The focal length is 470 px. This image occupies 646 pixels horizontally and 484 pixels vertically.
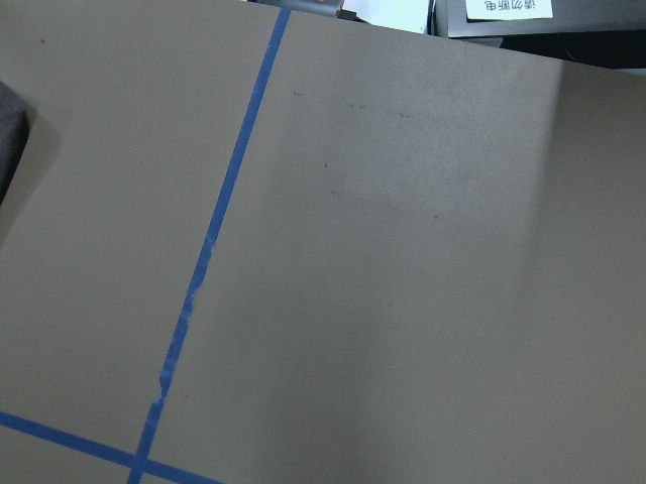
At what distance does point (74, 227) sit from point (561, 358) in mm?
407

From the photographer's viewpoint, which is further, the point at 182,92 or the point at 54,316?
the point at 182,92

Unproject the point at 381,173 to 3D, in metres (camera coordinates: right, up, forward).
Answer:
(0.047, 0.055, 0.387)

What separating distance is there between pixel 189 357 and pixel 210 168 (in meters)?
0.157

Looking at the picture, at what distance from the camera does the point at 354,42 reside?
1.352 ft

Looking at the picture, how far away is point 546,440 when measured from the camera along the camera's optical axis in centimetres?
33.9

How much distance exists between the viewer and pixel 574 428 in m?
0.340

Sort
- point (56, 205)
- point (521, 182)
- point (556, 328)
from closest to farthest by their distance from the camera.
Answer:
1. point (556, 328)
2. point (521, 182)
3. point (56, 205)

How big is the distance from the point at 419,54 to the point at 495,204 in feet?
0.480

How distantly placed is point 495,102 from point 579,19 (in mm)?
134

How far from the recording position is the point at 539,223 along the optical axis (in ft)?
1.214

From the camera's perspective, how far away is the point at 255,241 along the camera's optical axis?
0.384 metres

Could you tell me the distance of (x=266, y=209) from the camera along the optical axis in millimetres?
388

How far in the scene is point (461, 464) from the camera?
1.116 feet

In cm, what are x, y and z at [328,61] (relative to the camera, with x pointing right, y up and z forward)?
(0.4, 15.8, 41.0)

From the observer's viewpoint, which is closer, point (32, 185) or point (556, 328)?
point (556, 328)

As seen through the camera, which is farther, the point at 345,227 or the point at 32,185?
the point at 32,185

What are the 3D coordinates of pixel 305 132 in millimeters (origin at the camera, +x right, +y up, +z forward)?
(-16, 92, 399)

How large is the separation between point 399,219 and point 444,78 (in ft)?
0.429

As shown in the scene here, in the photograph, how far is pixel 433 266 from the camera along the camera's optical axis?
0.369 meters

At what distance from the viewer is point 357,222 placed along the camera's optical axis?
381 millimetres

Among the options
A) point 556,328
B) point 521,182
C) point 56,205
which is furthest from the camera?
point 56,205

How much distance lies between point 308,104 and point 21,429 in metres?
0.352
